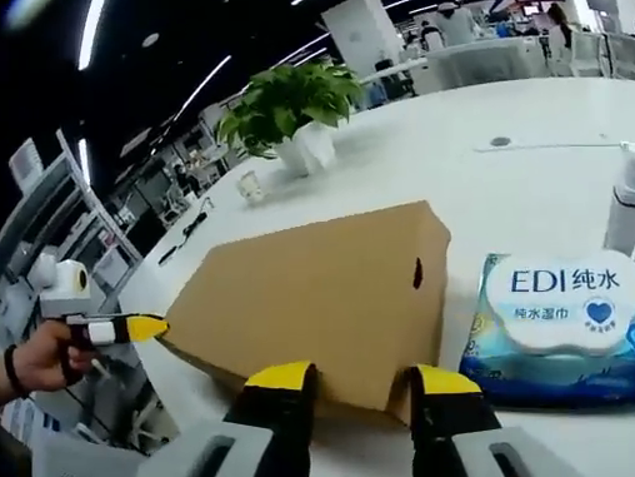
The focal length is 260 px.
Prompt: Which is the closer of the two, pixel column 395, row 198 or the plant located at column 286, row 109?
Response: Pixel column 395, row 198, I think.

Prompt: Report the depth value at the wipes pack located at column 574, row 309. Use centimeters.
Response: That's 8.5 centimeters.

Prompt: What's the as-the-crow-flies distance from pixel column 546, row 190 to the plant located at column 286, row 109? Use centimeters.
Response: Roughly 51.7 centimeters in a straight line.

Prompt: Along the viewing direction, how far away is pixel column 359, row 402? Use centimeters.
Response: Somewhere near 9.4 centimeters.

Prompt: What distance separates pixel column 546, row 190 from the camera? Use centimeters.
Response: The camera is 23.0 centimeters from pixel column 546, row 190.

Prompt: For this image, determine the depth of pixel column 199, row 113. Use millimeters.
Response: The depth is 5502 millimeters.

